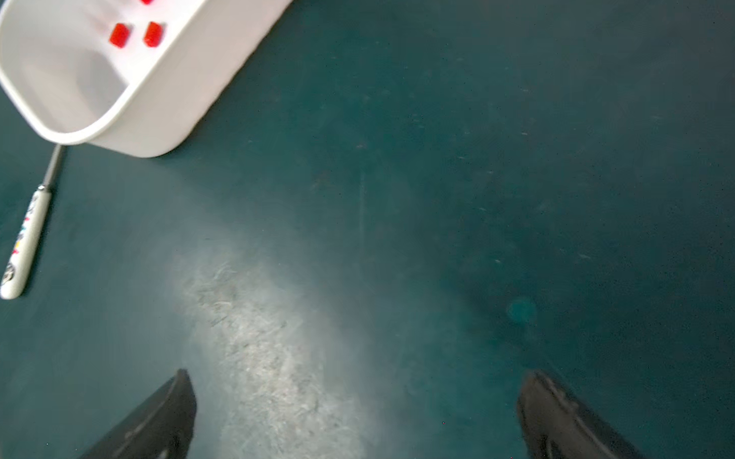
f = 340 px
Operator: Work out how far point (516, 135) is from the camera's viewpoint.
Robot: around 21.2 centimeters
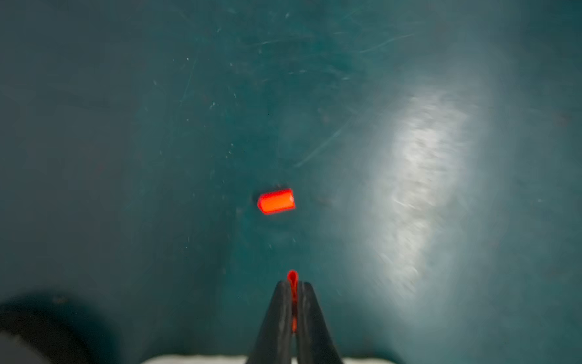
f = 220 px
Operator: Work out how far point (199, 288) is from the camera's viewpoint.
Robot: around 15.5 centimeters
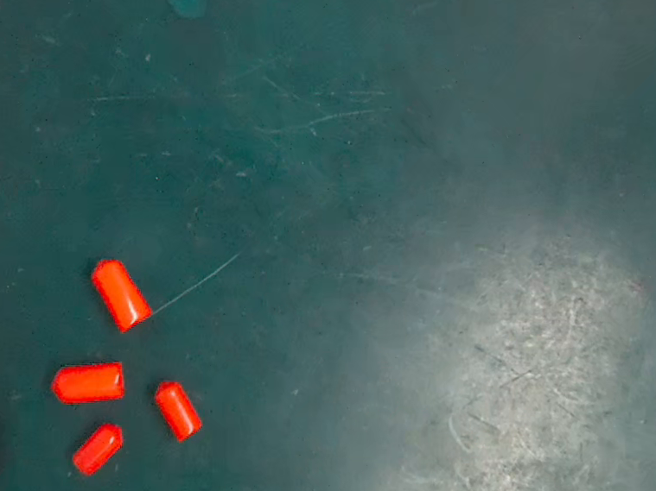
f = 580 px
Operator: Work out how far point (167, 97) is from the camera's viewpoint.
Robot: around 21.6 centimeters
